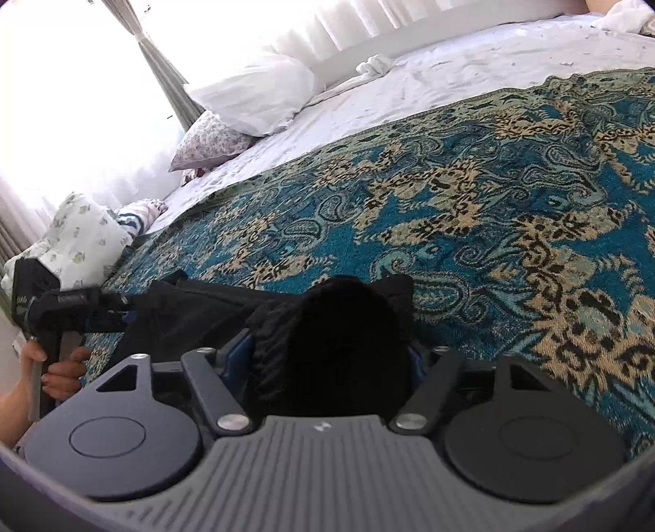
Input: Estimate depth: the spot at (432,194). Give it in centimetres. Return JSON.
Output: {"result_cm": 23.4}
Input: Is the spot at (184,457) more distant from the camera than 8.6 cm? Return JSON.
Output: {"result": false}
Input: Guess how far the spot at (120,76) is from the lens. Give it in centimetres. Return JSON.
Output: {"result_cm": 136.9}
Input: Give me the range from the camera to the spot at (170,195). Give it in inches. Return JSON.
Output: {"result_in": 57.8}
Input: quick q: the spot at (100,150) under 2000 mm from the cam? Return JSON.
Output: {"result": true}
